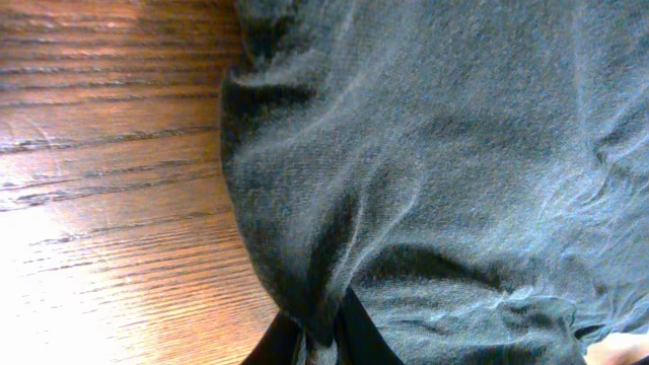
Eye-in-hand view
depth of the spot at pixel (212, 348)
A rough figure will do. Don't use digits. ten centimetres
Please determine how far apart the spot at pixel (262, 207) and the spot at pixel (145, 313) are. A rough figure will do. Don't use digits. four centimetres
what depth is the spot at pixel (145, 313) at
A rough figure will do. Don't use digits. nine centimetres
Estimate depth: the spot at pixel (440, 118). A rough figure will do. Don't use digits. nine centimetres
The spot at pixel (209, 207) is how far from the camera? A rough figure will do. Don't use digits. eight centimetres
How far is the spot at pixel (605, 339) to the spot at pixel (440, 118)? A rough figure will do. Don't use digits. thirty centimetres
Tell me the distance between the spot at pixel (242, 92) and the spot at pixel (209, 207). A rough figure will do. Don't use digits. three centimetres
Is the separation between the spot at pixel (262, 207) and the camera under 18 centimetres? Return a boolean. true
